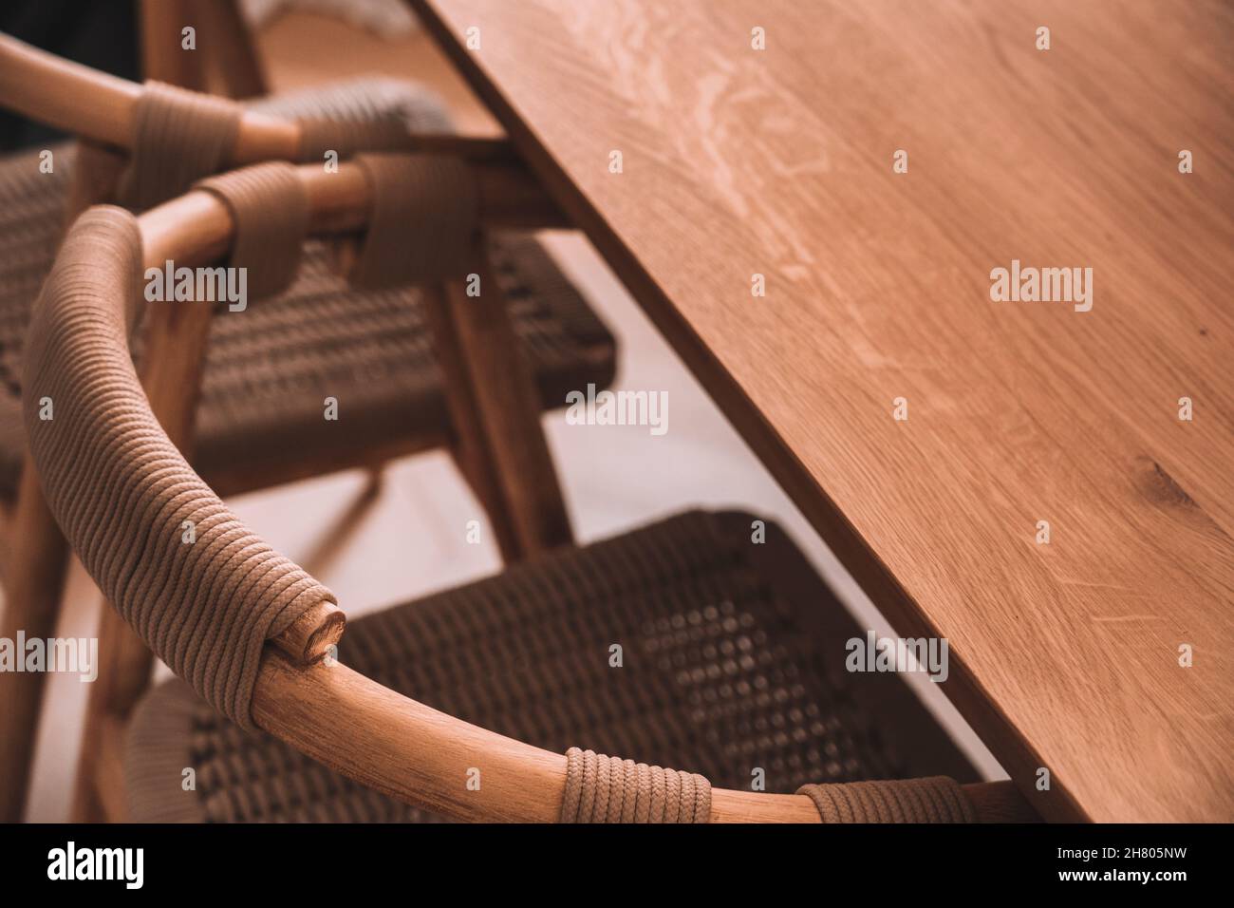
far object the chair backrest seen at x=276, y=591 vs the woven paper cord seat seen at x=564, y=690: woven paper cord seat
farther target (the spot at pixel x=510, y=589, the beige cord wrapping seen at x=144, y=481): spot at pixel x=510, y=589
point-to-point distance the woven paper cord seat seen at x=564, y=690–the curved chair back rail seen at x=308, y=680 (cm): 42.6
